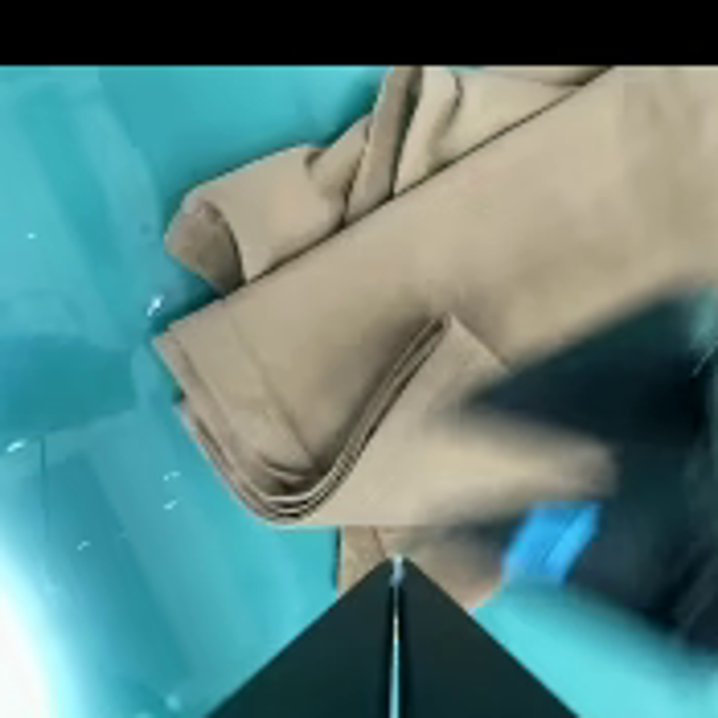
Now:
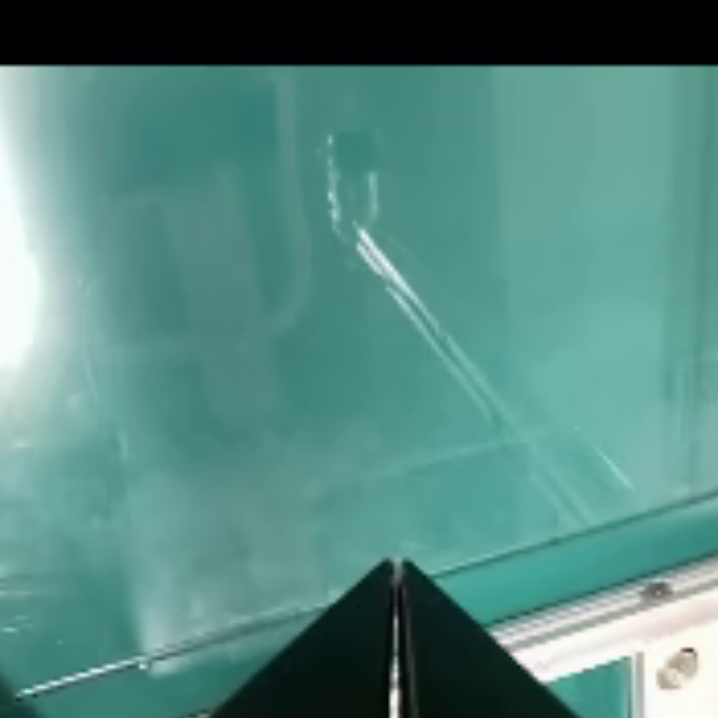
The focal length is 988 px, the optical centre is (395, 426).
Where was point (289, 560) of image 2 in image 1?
out of view
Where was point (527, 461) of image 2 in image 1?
out of view
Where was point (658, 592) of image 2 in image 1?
out of view
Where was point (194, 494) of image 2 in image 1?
out of view
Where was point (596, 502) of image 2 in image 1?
out of view
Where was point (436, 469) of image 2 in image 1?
out of view
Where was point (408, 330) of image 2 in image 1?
out of view
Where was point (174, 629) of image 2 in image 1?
out of view
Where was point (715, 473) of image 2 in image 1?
out of view
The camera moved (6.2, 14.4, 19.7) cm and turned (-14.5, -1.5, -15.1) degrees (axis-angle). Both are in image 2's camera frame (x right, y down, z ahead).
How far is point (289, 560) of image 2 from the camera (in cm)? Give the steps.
Same point in image 1: out of view, so can't triangulate
Depth by eye ≈ 35.8 cm
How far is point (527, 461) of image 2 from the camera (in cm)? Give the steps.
Same point in image 1: out of view, so can't triangulate
Depth by eye ≈ 36.5 cm
